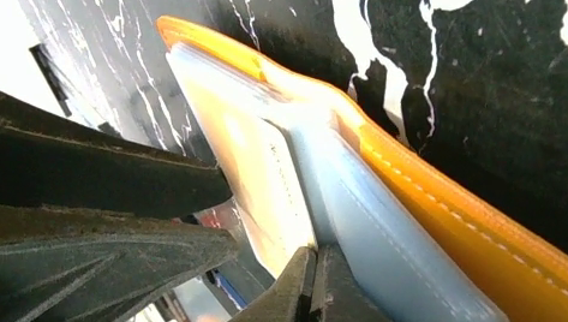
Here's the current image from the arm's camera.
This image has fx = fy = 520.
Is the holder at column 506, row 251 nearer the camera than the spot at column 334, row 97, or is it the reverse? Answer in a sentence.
Looking at the holder at column 506, row 251 and the spot at column 334, row 97, what sits nearer the lens is the holder at column 506, row 251.

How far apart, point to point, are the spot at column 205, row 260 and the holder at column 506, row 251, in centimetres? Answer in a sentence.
A straight line from the spot at column 205, row 260 to the holder at column 506, row 251 would be 10.8 centimetres long.

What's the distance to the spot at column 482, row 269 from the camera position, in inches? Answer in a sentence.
The estimated depth of the spot at column 482, row 269 from the camera is 3.5 inches.

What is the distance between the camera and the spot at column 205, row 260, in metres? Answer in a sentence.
The depth of the spot at column 205, row 260 is 0.170 metres.

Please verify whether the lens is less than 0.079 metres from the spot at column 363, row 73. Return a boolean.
False

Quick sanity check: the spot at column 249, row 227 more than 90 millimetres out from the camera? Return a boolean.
True

